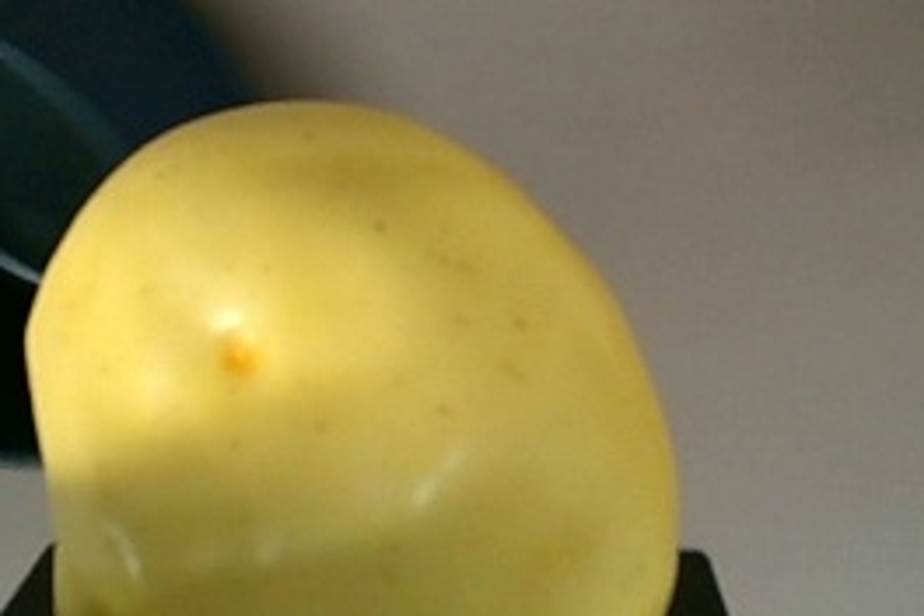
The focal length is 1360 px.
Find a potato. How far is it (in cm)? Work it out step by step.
Pixel: (351, 432)
Endpoints: (58, 564), (674, 496)
Span in the image = √((674 − 58)² + (564 − 496)²) = 620 px
Physical span ≈ 6.0 cm
Distance = focal length × physical span ÷ span in the image = 1360 × 6.0 ÷ 620 = 13.2 cm
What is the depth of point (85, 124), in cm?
39.3
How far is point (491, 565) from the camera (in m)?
0.120
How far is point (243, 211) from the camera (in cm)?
12.8
